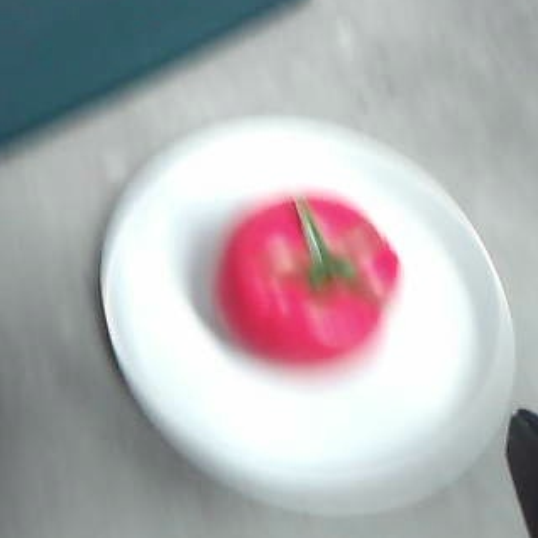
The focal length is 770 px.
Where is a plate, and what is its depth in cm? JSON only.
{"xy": [183, 354], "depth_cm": 33.6}
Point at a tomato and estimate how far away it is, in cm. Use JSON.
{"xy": [312, 278], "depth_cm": 30.6}
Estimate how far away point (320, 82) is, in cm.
43.8
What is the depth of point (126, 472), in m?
0.310
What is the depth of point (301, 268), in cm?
30.7
